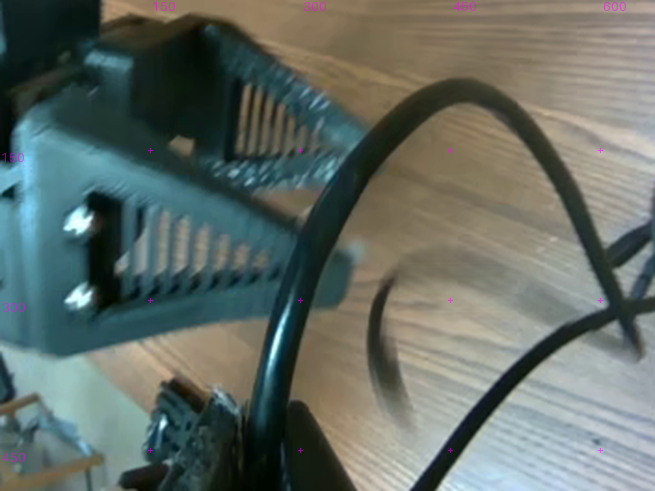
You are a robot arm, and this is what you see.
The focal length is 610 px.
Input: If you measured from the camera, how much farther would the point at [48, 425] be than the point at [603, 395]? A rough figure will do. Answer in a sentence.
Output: The distance from the camera to the point at [48, 425] exceeds that to the point at [603, 395] by 186 cm.
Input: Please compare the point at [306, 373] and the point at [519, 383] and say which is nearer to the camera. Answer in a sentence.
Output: Between the point at [306, 373] and the point at [519, 383], the one closer to the camera is the point at [519, 383].
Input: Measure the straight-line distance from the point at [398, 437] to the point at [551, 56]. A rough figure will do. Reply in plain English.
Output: Straight-line distance, the point at [398, 437] to the point at [551, 56]: 31 cm.
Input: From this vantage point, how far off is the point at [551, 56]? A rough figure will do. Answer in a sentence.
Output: The camera sees the point at [551, 56] at a depth of 43 cm.
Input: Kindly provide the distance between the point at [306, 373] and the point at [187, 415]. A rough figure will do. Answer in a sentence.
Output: As the crow flies, the point at [306, 373] to the point at [187, 415] is 15 cm.
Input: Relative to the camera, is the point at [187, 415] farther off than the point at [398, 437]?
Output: yes
